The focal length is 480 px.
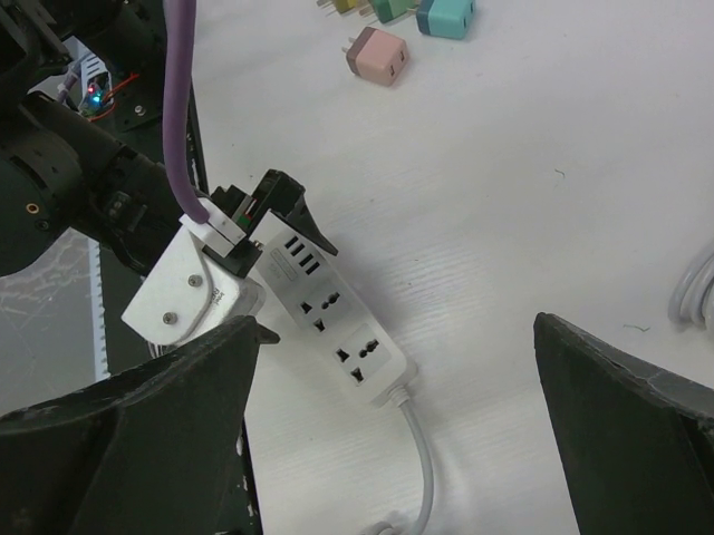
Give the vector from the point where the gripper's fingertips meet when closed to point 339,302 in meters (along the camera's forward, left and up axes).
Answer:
(0.221, 0.024, -0.009)

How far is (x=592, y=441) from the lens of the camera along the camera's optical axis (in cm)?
10.0

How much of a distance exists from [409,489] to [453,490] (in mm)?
31

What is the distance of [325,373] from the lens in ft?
1.270

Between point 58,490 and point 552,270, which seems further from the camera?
point 552,270

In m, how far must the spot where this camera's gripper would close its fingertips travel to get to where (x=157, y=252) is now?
0.183

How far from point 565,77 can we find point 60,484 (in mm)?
449

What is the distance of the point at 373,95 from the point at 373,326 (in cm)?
23.4

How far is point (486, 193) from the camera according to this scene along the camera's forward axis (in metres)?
0.394

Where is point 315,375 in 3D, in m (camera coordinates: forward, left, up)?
(0.389, 0.032, -0.086)

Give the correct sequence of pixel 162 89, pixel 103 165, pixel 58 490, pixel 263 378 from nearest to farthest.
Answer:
pixel 58 490, pixel 103 165, pixel 263 378, pixel 162 89

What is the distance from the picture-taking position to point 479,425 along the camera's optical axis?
33.9cm

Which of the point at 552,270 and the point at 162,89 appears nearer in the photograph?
the point at 552,270

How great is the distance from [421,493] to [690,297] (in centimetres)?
22.7

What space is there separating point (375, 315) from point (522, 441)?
14.4 centimetres

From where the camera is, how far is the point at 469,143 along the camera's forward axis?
41.3 centimetres

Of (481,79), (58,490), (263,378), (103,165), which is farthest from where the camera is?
(481,79)

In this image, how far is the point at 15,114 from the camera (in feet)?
0.740

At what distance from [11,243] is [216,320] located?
8.5 cm

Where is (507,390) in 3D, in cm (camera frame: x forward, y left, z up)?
(34.0, -10.9, -8.9)

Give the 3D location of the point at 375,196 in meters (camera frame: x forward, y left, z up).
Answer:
(0.425, -0.017, 0.062)

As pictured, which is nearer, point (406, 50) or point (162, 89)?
point (406, 50)

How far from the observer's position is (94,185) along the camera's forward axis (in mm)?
264

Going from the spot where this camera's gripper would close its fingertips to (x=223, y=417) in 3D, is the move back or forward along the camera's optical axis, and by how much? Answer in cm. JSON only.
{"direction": "back", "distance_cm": 2.6}

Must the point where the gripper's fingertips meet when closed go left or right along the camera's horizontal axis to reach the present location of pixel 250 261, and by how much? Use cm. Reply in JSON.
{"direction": "left", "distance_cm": 5.9}

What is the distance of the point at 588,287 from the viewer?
0.345m

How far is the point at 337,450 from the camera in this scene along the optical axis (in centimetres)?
36.5
